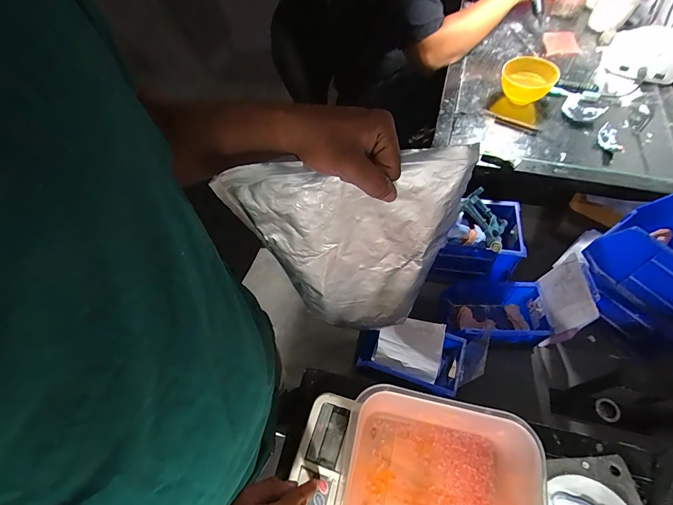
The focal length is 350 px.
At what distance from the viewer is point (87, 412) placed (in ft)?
0.533

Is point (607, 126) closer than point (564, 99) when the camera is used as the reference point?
Yes

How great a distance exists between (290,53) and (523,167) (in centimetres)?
85.4

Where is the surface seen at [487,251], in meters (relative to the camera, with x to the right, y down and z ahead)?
(0.274, -0.003, 0.632)

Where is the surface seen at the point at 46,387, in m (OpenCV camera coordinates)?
(-0.121, 0.056, 0.145)

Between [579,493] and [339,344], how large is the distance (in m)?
1.021

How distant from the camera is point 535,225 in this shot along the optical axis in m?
0.785

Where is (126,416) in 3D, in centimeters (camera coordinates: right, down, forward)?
(-10.7, 8.4, 17.8)

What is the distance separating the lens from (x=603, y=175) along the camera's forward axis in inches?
25.69

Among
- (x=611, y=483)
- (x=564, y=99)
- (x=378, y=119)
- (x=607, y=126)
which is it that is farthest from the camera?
(x=564, y=99)

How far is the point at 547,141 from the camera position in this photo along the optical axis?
69.4 centimetres

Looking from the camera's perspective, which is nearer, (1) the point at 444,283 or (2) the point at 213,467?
(2) the point at 213,467

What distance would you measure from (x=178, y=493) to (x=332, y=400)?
0.254 meters

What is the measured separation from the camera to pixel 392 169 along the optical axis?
1.019 ft

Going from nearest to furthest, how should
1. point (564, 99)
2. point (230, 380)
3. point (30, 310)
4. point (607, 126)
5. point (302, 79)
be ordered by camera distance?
point (30, 310) < point (230, 380) < point (607, 126) < point (564, 99) < point (302, 79)

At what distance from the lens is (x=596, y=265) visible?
0.596m

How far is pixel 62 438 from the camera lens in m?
0.154

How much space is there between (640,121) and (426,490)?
33.11 inches

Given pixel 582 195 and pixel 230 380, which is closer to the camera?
pixel 230 380

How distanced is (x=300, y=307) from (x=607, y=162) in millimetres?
1051

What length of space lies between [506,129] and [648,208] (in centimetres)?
29.9

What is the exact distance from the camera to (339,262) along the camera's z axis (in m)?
0.410

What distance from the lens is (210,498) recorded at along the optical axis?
9.56 inches
